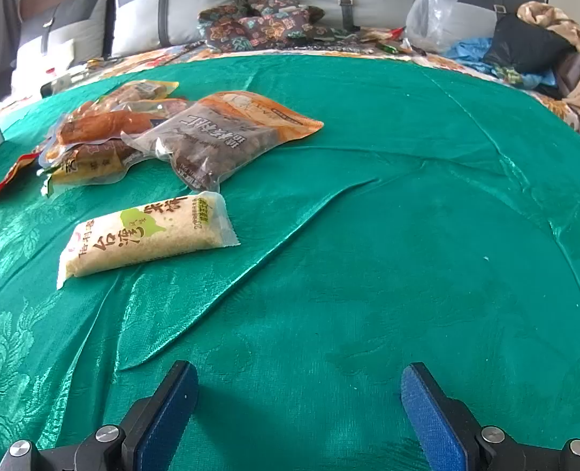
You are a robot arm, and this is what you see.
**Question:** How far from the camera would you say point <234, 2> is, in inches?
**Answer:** Roughly 40.4 in.

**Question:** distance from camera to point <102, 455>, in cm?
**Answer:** I'd estimate 5.5 cm.

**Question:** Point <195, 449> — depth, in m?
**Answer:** Close to 0.097 m.

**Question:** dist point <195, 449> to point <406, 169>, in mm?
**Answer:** About 212 mm apart.

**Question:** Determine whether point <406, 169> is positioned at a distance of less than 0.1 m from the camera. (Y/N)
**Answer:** N

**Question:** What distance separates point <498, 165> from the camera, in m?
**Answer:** I'd say 0.240 m.

